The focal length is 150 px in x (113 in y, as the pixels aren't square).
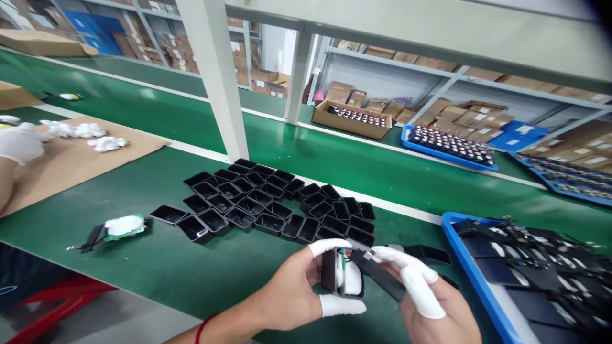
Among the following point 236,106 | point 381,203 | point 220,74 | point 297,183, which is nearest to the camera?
point 220,74

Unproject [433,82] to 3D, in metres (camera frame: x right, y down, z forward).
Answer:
(2.128, -1.910, 2.444)

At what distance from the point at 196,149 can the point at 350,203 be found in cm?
51.7

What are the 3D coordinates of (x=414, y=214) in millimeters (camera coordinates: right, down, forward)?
(323, 167, 435)

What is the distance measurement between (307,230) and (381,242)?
0.183 metres

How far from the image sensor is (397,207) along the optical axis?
440 millimetres

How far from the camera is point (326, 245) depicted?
0.618ft

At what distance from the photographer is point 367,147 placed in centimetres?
76.0

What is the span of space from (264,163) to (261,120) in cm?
38.6

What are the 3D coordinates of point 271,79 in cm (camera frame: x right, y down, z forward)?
(-55.6, -208.7, 258.8)

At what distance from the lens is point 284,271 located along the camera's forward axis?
173mm

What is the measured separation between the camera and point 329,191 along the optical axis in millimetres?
385

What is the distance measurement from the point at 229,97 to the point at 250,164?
0.206m

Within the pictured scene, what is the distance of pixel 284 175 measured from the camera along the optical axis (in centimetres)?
40.6

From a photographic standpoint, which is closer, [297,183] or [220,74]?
[220,74]

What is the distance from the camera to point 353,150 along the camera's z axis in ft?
2.373

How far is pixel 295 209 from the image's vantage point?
379 millimetres

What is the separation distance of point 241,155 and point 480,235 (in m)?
0.634

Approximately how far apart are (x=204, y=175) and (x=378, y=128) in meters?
0.793

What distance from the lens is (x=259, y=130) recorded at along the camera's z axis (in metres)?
0.687

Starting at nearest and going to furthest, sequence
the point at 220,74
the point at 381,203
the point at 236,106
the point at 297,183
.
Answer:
the point at 220,74
the point at 236,106
the point at 297,183
the point at 381,203

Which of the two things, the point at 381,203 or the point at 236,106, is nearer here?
the point at 236,106
